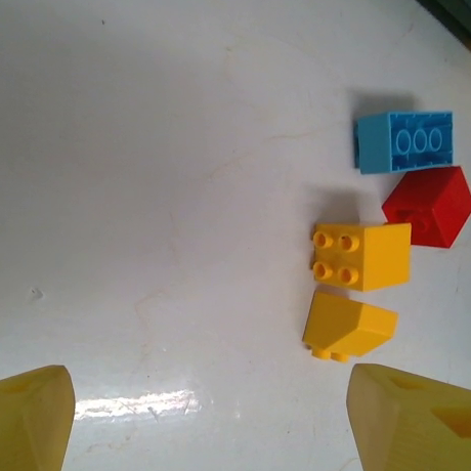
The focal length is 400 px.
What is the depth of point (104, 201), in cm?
15.4
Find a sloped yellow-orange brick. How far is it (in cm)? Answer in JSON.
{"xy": [348, 325], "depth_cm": 19.7}
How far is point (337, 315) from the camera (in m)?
0.203
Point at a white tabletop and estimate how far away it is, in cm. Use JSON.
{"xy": [81, 196], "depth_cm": 14.9}
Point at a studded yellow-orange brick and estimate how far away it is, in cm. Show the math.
Position in the image: (364, 255)
Edge pixels: (312, 257), (410, 257)
Span in pixels = 410 - 312 = 98 px
Actual span ≈ 5.0 cm
Depth = focal length * actual span / span in pixels = 400 * 5.0 / 98 = 20.4 cm
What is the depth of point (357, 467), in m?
0.253
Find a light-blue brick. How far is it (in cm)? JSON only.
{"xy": [404, 141], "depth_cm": 22.1}
